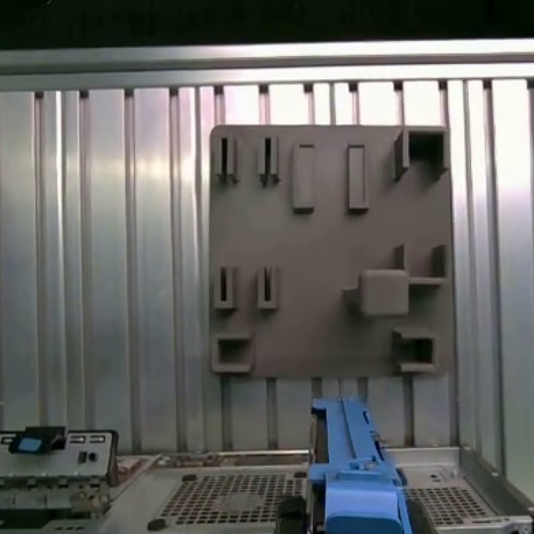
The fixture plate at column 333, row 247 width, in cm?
20 centimetres
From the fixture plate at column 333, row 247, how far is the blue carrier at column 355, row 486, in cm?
34 centimetres
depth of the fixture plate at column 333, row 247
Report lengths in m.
0.46 metres
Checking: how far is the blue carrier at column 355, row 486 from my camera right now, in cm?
13 centimetres
